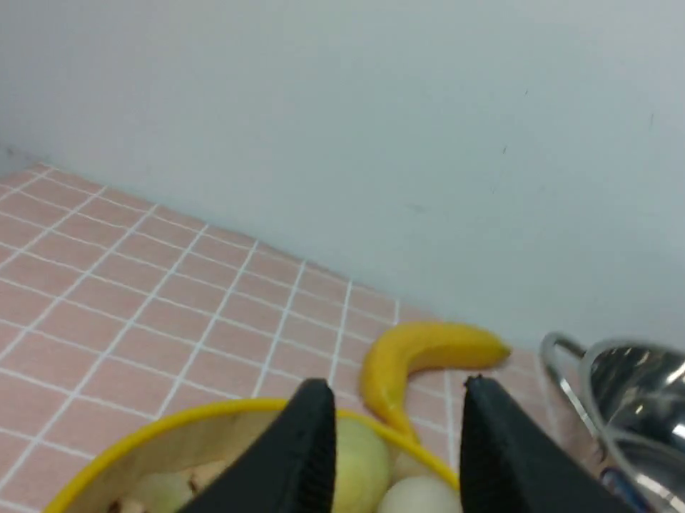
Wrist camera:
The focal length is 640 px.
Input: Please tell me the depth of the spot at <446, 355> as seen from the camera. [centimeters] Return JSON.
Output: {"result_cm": 49.9}
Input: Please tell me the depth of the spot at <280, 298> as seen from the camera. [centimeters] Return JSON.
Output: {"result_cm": 51.4}
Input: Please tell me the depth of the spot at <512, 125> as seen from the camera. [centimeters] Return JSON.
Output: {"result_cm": 51.2}
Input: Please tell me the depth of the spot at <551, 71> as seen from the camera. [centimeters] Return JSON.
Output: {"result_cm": 48.8}
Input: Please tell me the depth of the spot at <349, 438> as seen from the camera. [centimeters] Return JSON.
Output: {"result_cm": 31.6}
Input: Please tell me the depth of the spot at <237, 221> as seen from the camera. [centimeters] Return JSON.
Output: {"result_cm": 58.6}
